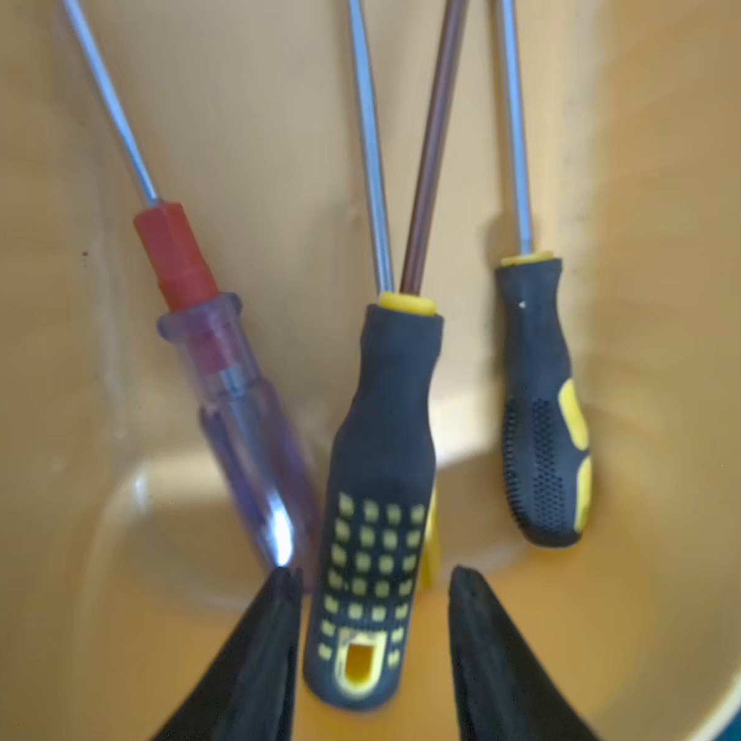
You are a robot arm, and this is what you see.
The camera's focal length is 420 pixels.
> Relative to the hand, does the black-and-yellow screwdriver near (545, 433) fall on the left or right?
right
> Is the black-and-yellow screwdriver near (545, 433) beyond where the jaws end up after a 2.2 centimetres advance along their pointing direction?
yes
